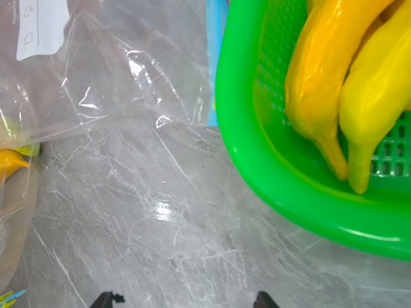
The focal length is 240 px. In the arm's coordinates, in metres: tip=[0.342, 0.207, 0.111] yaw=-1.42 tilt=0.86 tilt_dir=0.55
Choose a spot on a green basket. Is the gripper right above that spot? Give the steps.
Green basket: at (314, 217)
Going straight down, the gripper lands at: (239, 280)
Offset right in the image ≈ 0.049 m
Offset up in the image ≈ 0.030 m
Image right, in the arm's axes = (cos(yaw), sin(yaw)) = (cos(-1.42), sin(-1.42)) = (0.150, -0.989)
Image up, in the arm's axes = (-sin(yaw), cos(yaw)) = (0.989, 0.150)
Move = offset right * image right + offset up * image up = 0.049 * (0.150, -0.989) + 0.030 * (0.989, 0.150) = (0.037, -0.044) m
Target = tip + move = (0.342, 0.207) + (0.037, -0.044) = (0.379, 0.163) m
Distance to move = sqrt(0.037^2 + (-0.044)^2) = 0.057 m
Lined up (within 0.02 m)? 0.057 >= 0.02, so no
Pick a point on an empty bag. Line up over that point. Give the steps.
Empty bag: at (115, 48)
Going straight down, the gripper lands at: (239, 280)
Offset right in the image ≈ -0.138 m
Offset up in the image ≈ 0.239 m
Image right, in the arm's axes = (cos(yaw), sin(yaw)) = (cos(-1.42), sin(-1.42)) = (0.150, -0.989)
Image up, in the arm's axes = (-sin(yaw), cos(yaw)) = (0.989, 0.150)
Move = offset right * image right + offset up * image up = -0.138 * (0.150, -0.989) + 0.239 * (0.989, 0.150) = (0.216, 0.172) m
Target = tip + move = (0.342, 0.207) + (0.216, 0.172) = (0.558, 0.379) m
Distance to move = sqrt(0.216^2 + 0.172^2) = 0.276 m
Lined up already (within 0.02 m)? 0.276 >= 0.02, so no
